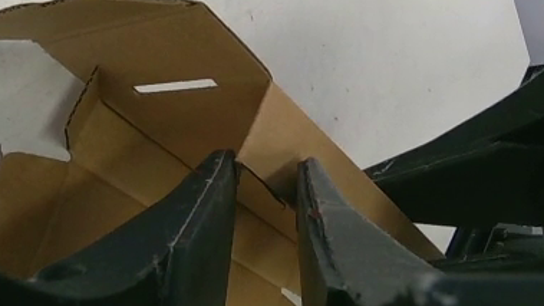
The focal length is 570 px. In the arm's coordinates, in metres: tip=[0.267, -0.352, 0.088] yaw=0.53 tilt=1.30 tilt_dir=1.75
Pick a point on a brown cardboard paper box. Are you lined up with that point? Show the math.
Brown cardboard paper box: pixel (175, 92)
Spot straight below the gripper: (263, 167)
Gap right in the image ≈ -0.007 m
Gap up in the image ≈ 0.024 m
Image right, in the arm's axes = (cos(yaw), sin(yaw)) = (cos(0.53), sin(0.53)) = (0.863, 0.506)
Image up, in the arm's axes = (-sin(yaw), cos(yaw)) = (-0.506, 0.863)
Move = gap right * image right + gap up * image up = -0.007 * (0.863, 0.506) + 0.024 * (-0.506, 0.863) = (-0.018, 0.017) m
Target = tip + move = (0.267, -0.352) + (-0.018, 0.017) = (0.249, -0.335) m
Length of the move = sqrt((-0.018)^2 + 0.017^2) = 0.025 m
Lined up (within 0.02 m)? 0.025 >= 0.02, so no
